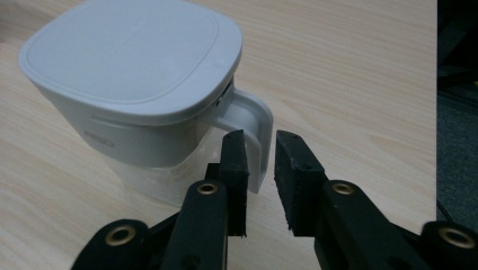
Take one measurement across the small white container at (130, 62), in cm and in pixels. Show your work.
Real size ≈ 8.9 cm
Opposite edges: (102, 152), (239, 29)
Apparent size = √((239 - 102)² + (152 - 29)²) = 184 px
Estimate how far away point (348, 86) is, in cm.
25.9
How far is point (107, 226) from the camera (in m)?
0.061
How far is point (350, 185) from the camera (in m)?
0.073
